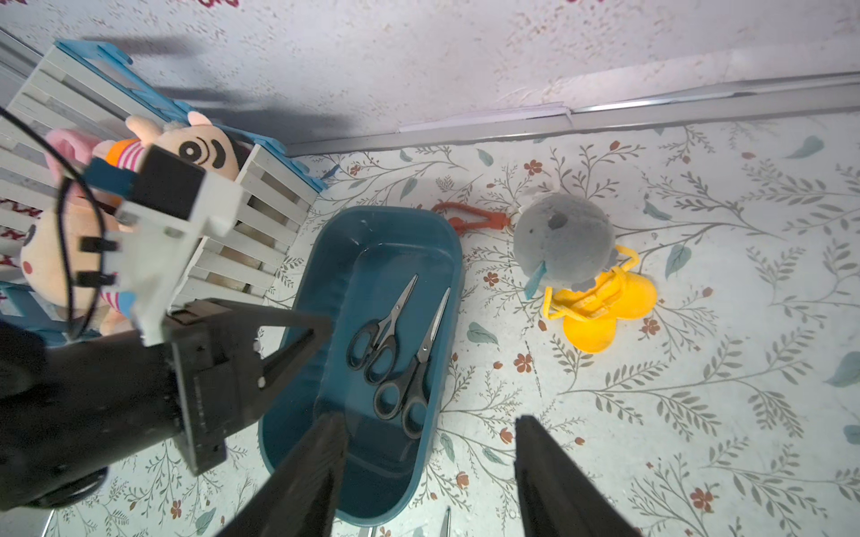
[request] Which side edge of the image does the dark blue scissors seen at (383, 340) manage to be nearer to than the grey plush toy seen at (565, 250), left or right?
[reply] Left
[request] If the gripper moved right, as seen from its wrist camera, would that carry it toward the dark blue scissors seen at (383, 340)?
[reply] No
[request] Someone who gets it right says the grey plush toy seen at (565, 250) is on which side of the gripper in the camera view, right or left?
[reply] Right
